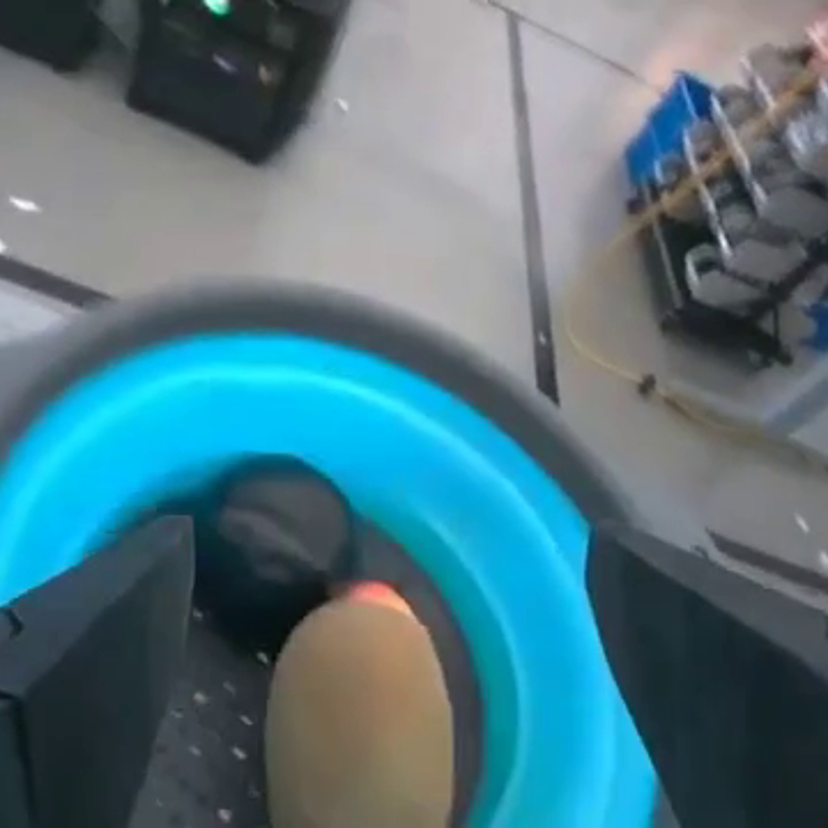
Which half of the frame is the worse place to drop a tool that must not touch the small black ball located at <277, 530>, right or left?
Left.
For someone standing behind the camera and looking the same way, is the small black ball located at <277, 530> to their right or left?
Left.
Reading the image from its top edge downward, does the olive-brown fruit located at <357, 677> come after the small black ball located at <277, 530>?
Yes.
